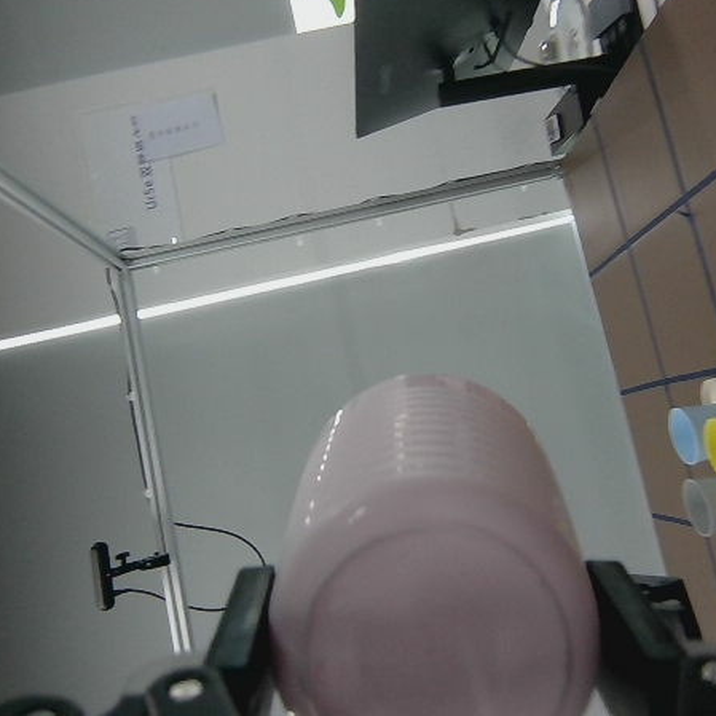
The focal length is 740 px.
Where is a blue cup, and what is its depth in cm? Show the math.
Position in the image: (684, 420)
Edges: (699, 405), (699, 461)
Span in pixels = 461 − 405 = 56 px
Physical span ≈ 7.3 cm
Distance = focal length × physical span / span in pixels = 740 × 7.3 / 56 = 96.5 cm
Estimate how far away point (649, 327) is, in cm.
122.7
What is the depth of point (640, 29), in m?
1.163
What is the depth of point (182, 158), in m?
2.745
